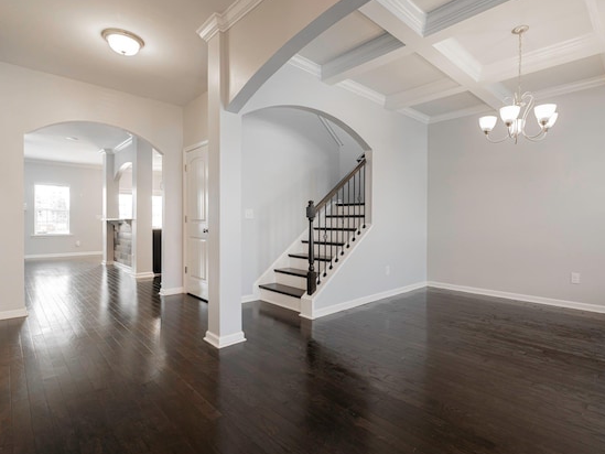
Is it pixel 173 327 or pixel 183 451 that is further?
pixel 173 327

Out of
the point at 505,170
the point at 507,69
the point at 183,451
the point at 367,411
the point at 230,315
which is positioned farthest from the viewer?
the point at 505,170

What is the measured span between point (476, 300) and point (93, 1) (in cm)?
536

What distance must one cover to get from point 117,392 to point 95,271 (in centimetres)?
595

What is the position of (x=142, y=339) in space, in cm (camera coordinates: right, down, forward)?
(-149, 106, 309)

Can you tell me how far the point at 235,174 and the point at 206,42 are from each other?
4.53ft

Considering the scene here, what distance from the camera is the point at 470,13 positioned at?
2.54 metres

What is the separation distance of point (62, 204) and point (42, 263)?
7.78 ft

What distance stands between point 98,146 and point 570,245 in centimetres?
947

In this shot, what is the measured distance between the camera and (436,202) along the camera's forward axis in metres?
5.39

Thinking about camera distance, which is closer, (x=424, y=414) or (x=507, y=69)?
(x=424, y=414)

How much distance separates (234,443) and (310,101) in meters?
3.24

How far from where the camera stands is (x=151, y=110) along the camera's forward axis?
4.82 meters

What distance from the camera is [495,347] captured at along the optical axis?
9.20ft

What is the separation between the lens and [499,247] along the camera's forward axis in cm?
465

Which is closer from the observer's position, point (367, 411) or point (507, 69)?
point (367, 411)

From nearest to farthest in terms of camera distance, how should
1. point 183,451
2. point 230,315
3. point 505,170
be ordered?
point 183,451 < point 230,315 < point 505,170

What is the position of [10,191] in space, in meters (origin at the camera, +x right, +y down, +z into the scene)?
(-3.27, -0.40, 3.78)

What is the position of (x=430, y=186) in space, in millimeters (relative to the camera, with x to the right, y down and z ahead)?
(2218, -696, 5473)

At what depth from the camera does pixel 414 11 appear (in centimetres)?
268

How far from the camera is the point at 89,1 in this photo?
271cm

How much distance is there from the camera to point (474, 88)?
3940 mm

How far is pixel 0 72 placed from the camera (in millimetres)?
3756
